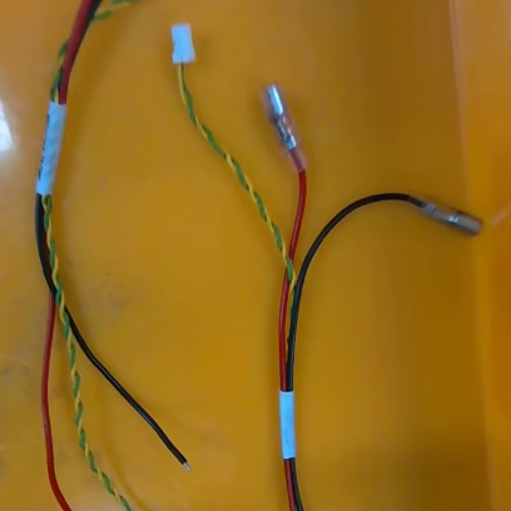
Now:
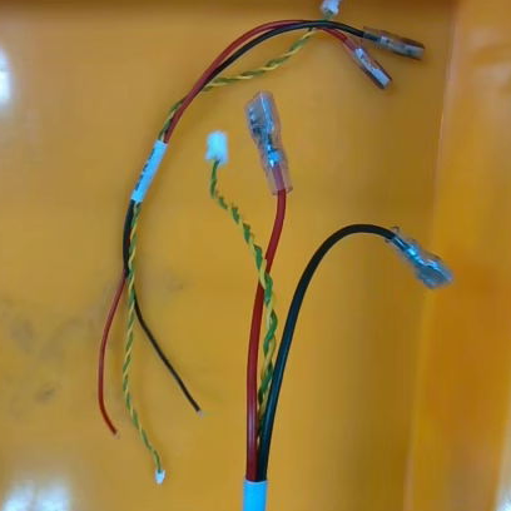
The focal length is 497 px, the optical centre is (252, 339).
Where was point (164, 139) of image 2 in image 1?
[59, 99]
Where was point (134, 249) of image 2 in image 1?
[56, 259]
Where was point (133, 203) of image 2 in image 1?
[40, 197]
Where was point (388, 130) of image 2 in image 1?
[371, 17]
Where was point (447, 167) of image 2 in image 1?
[468, 49]
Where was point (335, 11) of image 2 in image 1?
out of view
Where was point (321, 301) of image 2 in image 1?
[324, 281]
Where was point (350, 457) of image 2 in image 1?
[407, 488]
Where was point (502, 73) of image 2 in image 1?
out of view
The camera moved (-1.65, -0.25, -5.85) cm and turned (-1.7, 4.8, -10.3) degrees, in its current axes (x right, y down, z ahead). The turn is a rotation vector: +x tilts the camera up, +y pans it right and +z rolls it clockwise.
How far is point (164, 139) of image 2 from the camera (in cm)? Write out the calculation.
In image 1: (59, 99)
Lens distortion: small
With the camera's turn undone = (59, 99) rotated by (1.7, -4.8, 10.3) degrees = (57, 36)
Disparity in x = 57 - 164 = -107 px
Pixels from centre = 57 - 252 = -195 px
Depth = (focal length * move right - pixels from centre * move ahead) / disparity = (497 * (-1.65) - (-195) * (-5.85)) / (-107) = (-820.05 - 1140.75) / (-107) = -1960.8 / (-107) = 18.3 cm
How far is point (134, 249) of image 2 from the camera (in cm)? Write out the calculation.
In image 1: (56, 259)
Lens distortion: small
With the camera's turn undone = (56, 259) rotated by (1.7, -4.8, 10.3) degrees = (25, 202)
Disparity in x = 25 - 134 = -109 px
Pixels from centre = 25 - 252 = -227 px
Depth = (focal length * move right - pixels from centre * move ahead) / disparity = (497 * (-1.65) - (-227) * (-5.85)) / (-109) = (-820.05 - 1327.95) / (-109) = -2148 / (-109) = 19.7 cm
